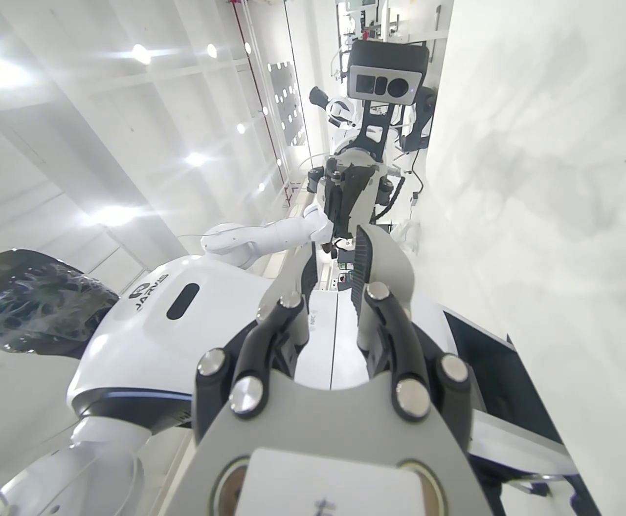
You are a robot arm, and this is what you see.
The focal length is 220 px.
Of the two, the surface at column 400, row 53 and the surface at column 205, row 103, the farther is the surface at column 205, row 103.
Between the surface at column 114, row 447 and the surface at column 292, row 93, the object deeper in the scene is the surface at column 292, row 93.
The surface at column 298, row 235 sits 0.64 meters from the camera.
